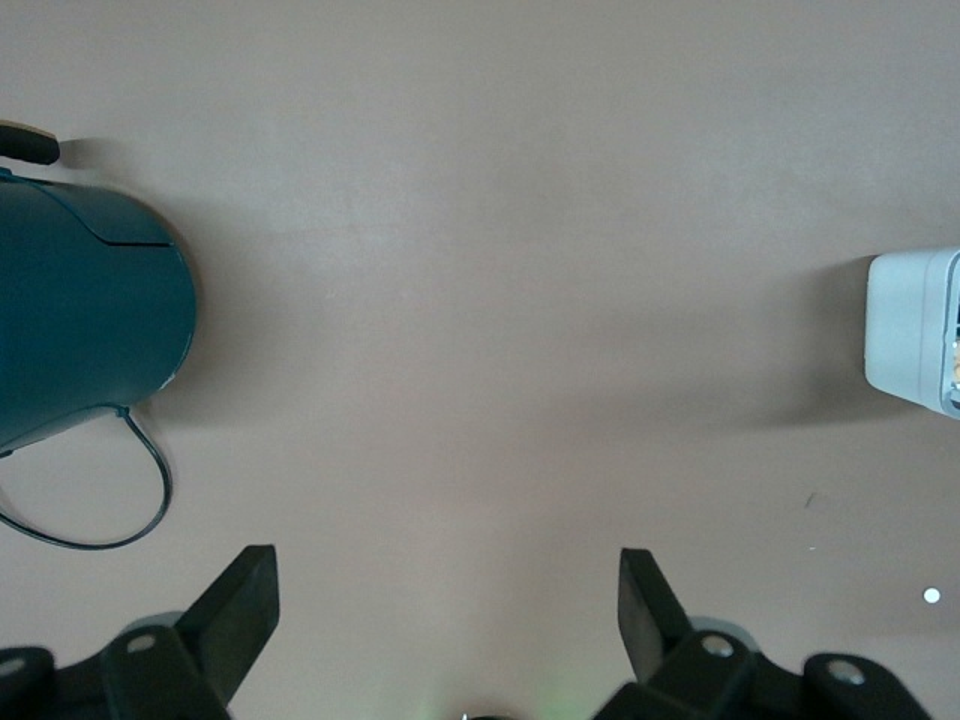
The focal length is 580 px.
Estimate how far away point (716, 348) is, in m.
0.61
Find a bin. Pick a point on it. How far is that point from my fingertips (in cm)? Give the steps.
Where the fingertips would meet: pixel (448, 586), depth ≈ 16.4 cm
Bin: pixel (908, 332), depth ≈ 53.0 cm
Ahead = object depth − fingertip depth = 53.0 − 16.4 = 36.6 cm
Right of the fingertips ≈ 40.0 cm
Down from the fingertips ≈ -9.4 cm
Distance = √(ahead² + right² + down²) = √(36.6² + 40.0² + (-9.4)²) = 55.0 cm
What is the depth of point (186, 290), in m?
0.59
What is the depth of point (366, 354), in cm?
62.2
